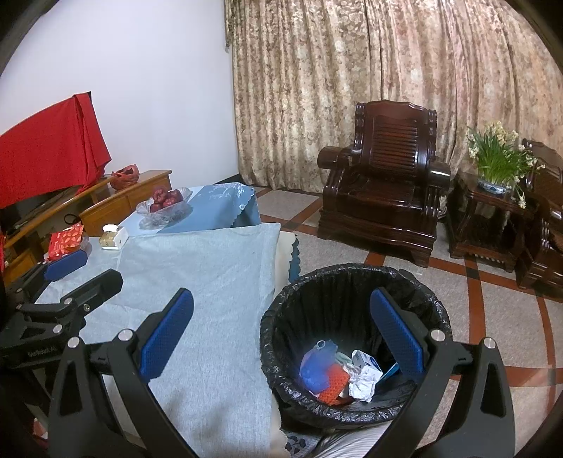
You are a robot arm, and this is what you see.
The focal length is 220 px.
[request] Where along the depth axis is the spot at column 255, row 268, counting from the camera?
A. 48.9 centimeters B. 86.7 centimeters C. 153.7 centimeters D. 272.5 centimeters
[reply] A. 48.9 centimeters
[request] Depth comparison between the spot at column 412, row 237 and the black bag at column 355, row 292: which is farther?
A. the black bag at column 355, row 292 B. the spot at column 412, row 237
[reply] B. the spot at column 412, row 237
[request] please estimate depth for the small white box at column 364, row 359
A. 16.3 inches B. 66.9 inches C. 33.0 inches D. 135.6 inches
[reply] A. 16.3 inches
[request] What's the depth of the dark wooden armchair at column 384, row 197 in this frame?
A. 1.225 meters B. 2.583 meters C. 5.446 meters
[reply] A. 1.225 meters
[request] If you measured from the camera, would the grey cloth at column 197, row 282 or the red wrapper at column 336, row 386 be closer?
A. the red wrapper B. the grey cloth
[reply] A. the red wrapper
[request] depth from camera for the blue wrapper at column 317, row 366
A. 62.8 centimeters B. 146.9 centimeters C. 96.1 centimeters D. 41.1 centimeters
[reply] D. 41.1 centimeters
